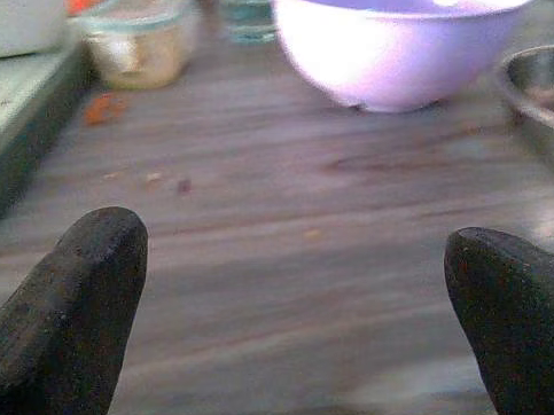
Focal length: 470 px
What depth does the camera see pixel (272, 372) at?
It's 14.7 centimeters away.
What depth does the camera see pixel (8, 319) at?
It's 6.2 centimeters away.
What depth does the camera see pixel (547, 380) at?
It's 7.0 centimeters away.
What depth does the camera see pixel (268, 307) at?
It's 16.8 centimeters away.
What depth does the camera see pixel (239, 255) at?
It's 19.1 centimeters away.
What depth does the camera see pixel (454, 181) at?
It's 23.2 centimeters away.
